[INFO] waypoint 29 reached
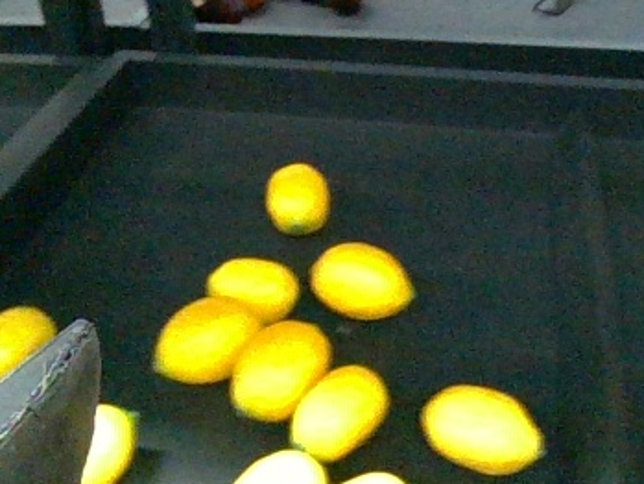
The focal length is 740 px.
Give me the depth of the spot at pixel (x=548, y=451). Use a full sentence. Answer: In camera coordinates, the spot at pixel (x=548, y=451) has a depth of 21.1 inches.
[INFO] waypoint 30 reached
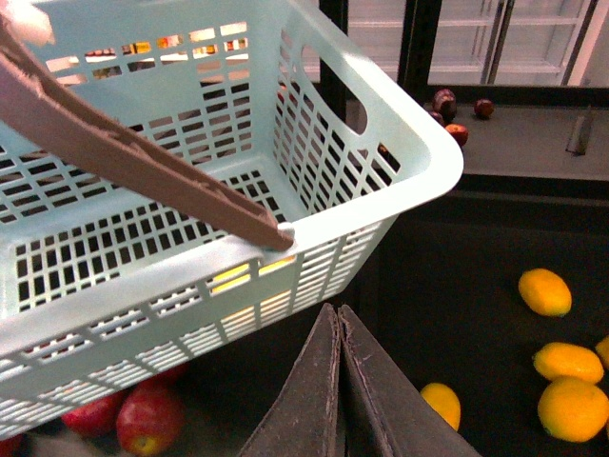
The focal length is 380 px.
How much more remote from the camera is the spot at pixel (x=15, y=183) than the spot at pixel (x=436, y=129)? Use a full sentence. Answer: From the viewpoint, the spot at pixel (x=15, y=183) is farther than the spot at pixel (x=436, y=129) by approximately 5.0 inches.
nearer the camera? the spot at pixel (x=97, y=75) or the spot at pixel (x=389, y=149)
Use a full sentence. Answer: Of the two, the spot at pixel (x=97, y=75) and the spot at pixel (x=389, y=149), the one nearest the camera is the spot at pixel (x=389, y=149).
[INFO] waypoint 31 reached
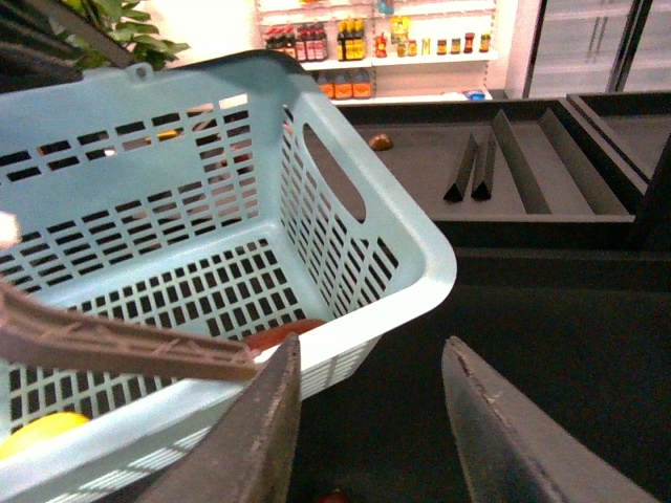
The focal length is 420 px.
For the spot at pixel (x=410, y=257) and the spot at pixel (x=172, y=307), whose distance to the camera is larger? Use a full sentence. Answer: Ranking the spot at pixel (x=410, y=257) and the spot at pixel (x=172, y=307) by depth, the farther comes out as the spot at pixel (x=172, y=307).
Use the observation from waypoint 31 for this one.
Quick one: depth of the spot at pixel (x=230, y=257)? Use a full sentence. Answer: The camera sees the spot at pixel (x=230, y=257) at a depth of 18.7 inches.
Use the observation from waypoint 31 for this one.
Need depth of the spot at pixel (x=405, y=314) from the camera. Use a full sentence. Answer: Seen from the camera, the spot at pixel (x=405, y=314) lies at a depth of 7.9 inches.
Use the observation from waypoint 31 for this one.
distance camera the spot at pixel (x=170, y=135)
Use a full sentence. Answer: The estimated depth of the spot at pixel (x=170, y=135) from the camera is 15.4 inches.
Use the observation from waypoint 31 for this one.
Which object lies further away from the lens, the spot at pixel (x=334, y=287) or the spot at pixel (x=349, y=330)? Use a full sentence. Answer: Comparing how far the spot at pixel (x=334, y=287) and the spot at pixel (x=349, y=330) are from the camera, the farther is the spot at pixel (x=334, y=287).
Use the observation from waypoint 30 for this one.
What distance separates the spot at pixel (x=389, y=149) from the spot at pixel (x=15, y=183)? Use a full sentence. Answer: Taking depth into account, the spot at pixel (x=389, y=149) and the spot at pixel (x=15, y=183) are 13.5 inches apart.
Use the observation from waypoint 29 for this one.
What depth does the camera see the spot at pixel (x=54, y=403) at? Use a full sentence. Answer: The spot at pixel (x=54, y=403) appears at a camera distance of 3.4 inches.
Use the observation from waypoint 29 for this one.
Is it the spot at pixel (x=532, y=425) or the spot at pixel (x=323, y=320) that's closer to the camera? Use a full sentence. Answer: In the depth comparison of the spot at pixel (x=532, y=425) and the spot at pixel (x=323, y=320), the closer one is the spot at pixel (x=532, y=425).
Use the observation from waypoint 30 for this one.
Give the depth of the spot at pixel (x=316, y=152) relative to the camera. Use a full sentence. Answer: The estimated depth of the spot at pixel (x=316, y=152) from the camera is 13.9 inches.
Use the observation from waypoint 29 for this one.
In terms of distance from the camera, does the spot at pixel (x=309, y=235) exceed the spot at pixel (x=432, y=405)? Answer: yes
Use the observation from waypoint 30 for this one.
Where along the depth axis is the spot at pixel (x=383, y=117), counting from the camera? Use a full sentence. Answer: The camera is separated from the spot at pixel (x=383, y=117) by 9.8 inches.
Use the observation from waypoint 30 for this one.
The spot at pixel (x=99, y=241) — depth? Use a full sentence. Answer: Seen from the camera, the spot at pixel (x=99, y=241) lies at a depth of 15.5 inches.
